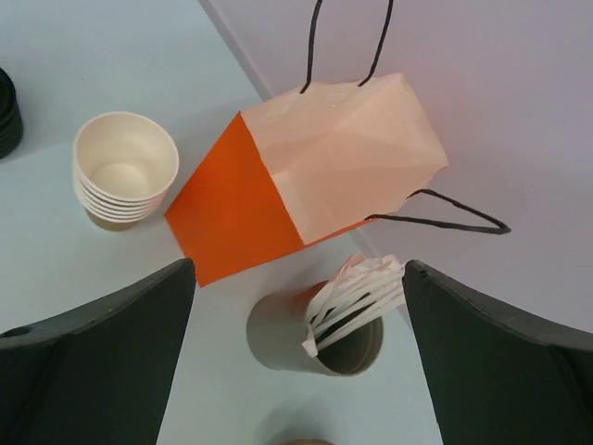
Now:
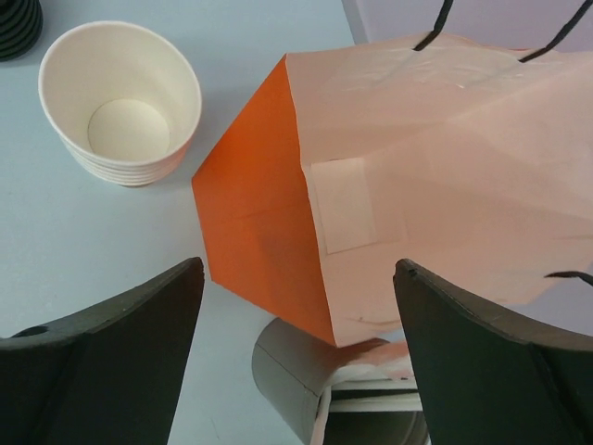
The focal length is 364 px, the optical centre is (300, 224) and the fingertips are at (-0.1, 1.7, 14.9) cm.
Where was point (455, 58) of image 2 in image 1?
[323, 92]
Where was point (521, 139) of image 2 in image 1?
[379, 129]
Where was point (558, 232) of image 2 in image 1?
[415, 177]
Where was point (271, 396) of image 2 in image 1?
[271, 357]
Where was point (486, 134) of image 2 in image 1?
[359, 132]
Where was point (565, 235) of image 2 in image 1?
[419, 177]
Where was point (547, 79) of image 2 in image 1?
[379, 91]
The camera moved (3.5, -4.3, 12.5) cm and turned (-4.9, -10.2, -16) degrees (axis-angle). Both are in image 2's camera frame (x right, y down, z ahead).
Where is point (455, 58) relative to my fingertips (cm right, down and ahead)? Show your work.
In image 1: (323, 92)
Lens distortion: small
Without the rotation = (323, 92) rotated by (4.9, 10.2, 16) degrees = (434, 72)
Disparity in x = 434 - 455 = -21 px
Pixels from centre = 434 - 300 = 134 px
Depth = (focal length × move right - pixels from centre × move ahead) / disparity = (364 × 3.5 - 134 × 12.5) / (-21) = (1274 - 1675) / (-21) = -401 / (-21) = 19.1 cm
Right of the camera = (x - centre x) × depth / focal length = (455 - 300) × 19.1 / 364 = 8.1 cm
Down from the camera = (y - centre y) × depth / focal length = (58 - 224) × 19.1 / 364 = -8.7 cm
From the fingertips = (right, down, depth) - fingertips = (8.1, -8.7, 19.1) - (-0.1, 1.7, 14.9) = (8.2, -10.4, 4.2) cm
Would the fingertips close on that exact spot? no
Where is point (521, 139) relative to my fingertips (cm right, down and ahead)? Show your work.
In image 1: (379, 129)
Lens distortion: small
Without the rotation = (379, 129) rotated by (4.9, 10.2, 16) degrees = (483, 126)
Disparity in x = 483 - 521 = -38 px
Pixels from centre = 483 - 300 = 183 px
Depth = (focal length × move right - pixels from centre × move ahead) / disparity = (364 × 3.5 - 183 × 12.5) / (-38) = (1274 - 2287.5) / (-38) = -1013.5 / (-38) = 26.7 cm
Right of the camera ≈ 16.4 cm
Down from the camera ≈ -6.4 cm
From the fingertips = (right, down, depth) - fingertips = (16.4, -6.4, 26.7) - (-0.1, 1.7, 14.9) = (16.5, -8.1, 11.8) cm
Would the fingertips close on that exact spot? no
